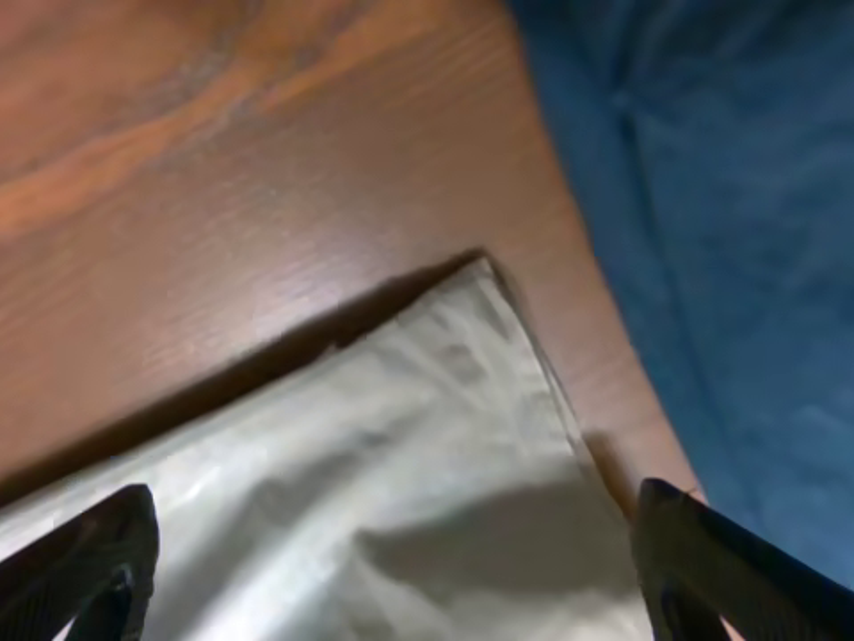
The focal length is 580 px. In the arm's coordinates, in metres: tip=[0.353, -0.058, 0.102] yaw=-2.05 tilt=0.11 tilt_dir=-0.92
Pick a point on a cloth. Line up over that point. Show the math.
Cloth: at (757, 118)
Going straight down, the gripper lands at: (376, 310)
Offset right in the image ≈ 0.112 m
Offset up in the image ≈ 0.065 m
Image right, in the arm's axes = (cos(yaw), sin(yaw)) = (cos(-2.05), sin(-2.05)) = (-0.461, -0.887)
Image up, in the arm's axes = (-sin(yaw), cos(yaw)) = (0.887, -0.461)
Move = offset right * image right + offset up * image up = 0.112 * (-0.461, -0.887) + 0.065 * (0.887, -0.461) = (0.006, -0.129) m
Goal = tip + move = (0.353, -0.058) + (0.006, -0.129) = (0.359, -0.187) m
Length of the move = sqrt(0.006^2 + (-0.129)^2) = 0.129 m
Already lined up (within 0.02 m)? 0.129 >= 0.02, so no
